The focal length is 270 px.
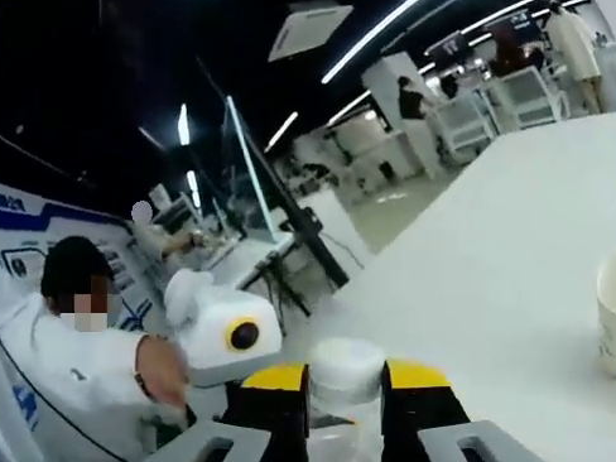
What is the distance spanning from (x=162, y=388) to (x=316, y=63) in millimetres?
5027

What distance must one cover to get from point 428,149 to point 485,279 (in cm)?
326.1

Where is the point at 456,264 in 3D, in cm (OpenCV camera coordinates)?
(21.2, 4.7, 33.9)

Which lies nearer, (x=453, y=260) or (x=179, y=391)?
(x=179, y=391)

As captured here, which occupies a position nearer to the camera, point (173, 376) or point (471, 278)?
point (173, 376)

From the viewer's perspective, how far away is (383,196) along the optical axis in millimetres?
3970

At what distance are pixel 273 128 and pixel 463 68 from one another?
3750mm

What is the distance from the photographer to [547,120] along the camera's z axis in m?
1.38

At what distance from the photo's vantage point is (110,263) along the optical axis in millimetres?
3236

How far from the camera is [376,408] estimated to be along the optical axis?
211mm

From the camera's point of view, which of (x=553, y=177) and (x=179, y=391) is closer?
(x=179, y=391)

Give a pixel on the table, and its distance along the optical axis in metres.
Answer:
(513, 250), 0.275 metres

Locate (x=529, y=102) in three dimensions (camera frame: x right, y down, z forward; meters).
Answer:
(1.815, -1.132, 1.469)

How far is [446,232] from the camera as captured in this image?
0.43 m

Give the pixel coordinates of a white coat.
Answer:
(59, 388)

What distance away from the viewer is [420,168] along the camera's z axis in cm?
365.8

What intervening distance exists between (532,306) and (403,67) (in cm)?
561.5

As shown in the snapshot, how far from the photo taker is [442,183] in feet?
9.56

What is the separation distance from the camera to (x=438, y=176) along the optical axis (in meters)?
3.15
